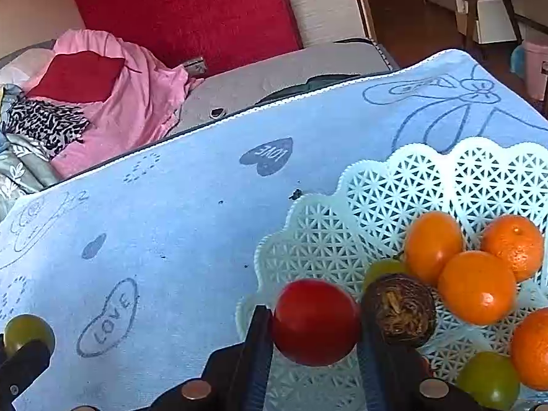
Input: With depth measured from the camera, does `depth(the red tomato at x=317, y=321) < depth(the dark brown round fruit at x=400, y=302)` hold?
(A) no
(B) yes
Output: (B) yes
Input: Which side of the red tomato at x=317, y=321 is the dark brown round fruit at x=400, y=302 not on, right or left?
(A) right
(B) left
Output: (B) left
